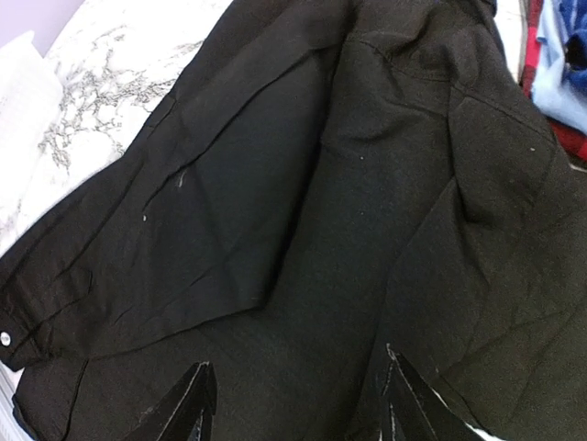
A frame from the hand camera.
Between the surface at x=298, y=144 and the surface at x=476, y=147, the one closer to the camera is the surface at x=476, y=147.
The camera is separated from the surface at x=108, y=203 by 25.2 centimetres.
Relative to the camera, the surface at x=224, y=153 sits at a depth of 22.5 centimetres.
